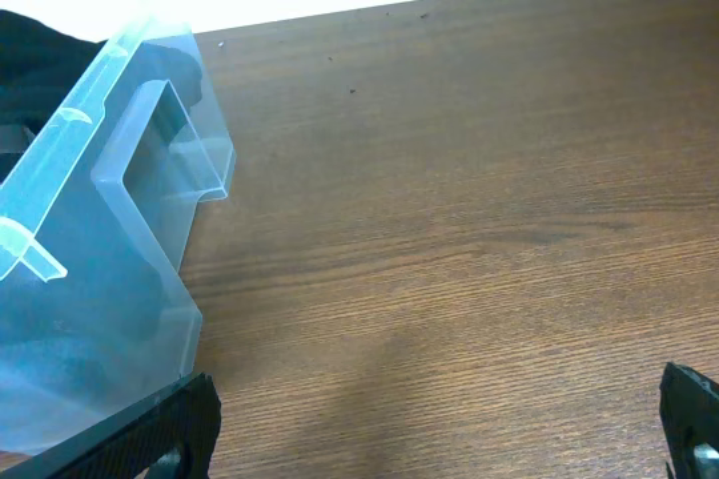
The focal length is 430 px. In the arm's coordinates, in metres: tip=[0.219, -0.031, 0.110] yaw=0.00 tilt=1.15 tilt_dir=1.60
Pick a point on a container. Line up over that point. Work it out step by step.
Container: pixel (128, 159)
Spot straight below the gripper: below the picture
Gap right in the picture ~ -0.136 m
Gap up in the picture ~ 0.119 m
Picture right, in the arm's axes = (cos(yaw), sin(yaw)) = (cos(0.00), sin(0.00)) = (1.000, 0.000)
Picture up, in the arm's axes = (-sin(yaw), cos(yaw)) = (0.000, 1.000)
Move = gap right * picture right + gap up * picture up = -0.136 * (1.000, 0.000) + 0.119 * (0.000, 1.000) = (-0.136, 0.119) m
New position = tip + move = (0.219, -0.031) + (-0.136, 0.119) = (0.083, 0.088) m
Length of the move = sqrt((-0.136)**2 + 0.119**2) = 0.181 m
Lined up to begin with (within 0.02 m)? 0.181 >= 0.02, so no
